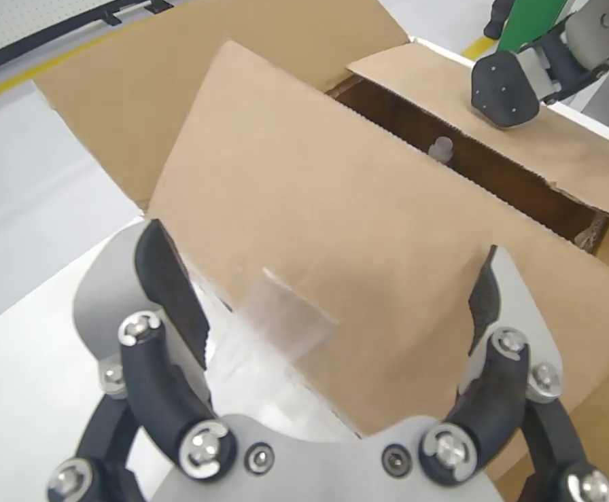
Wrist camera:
depth reading for pixel (377, 367)	155 mm
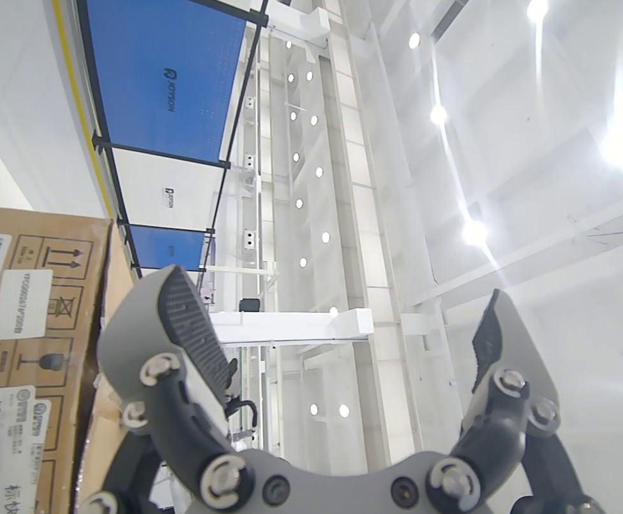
depth reading for pixel (202, 171)	3163 mm
